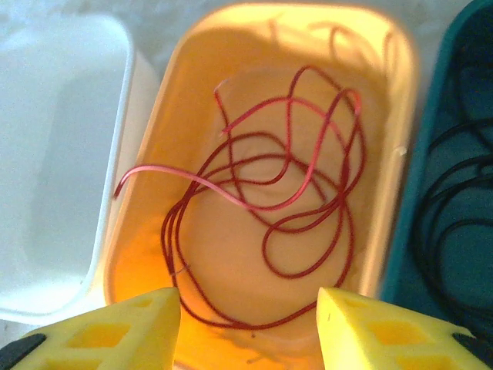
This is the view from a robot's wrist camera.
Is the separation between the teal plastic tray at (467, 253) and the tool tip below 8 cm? No.
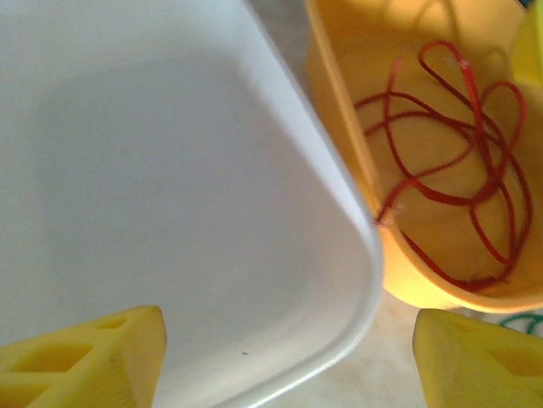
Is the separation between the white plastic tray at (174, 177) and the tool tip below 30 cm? Yes.
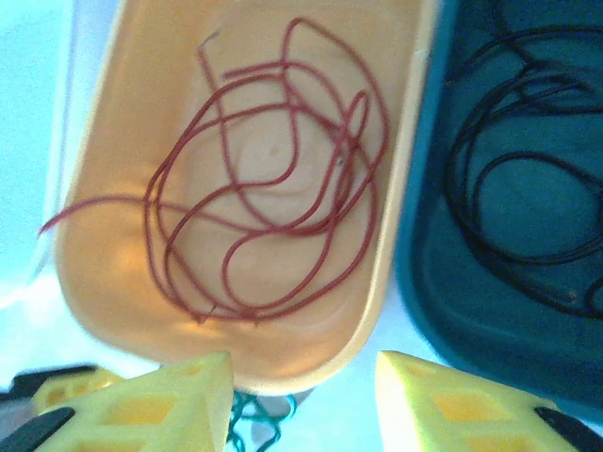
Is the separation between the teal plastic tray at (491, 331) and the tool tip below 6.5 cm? No.
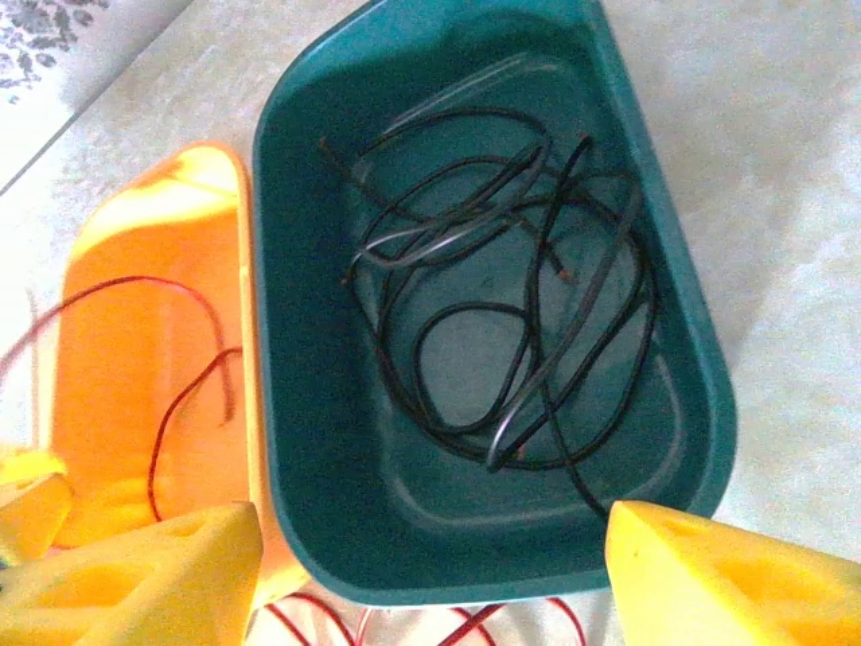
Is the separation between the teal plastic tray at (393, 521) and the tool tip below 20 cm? Yes.
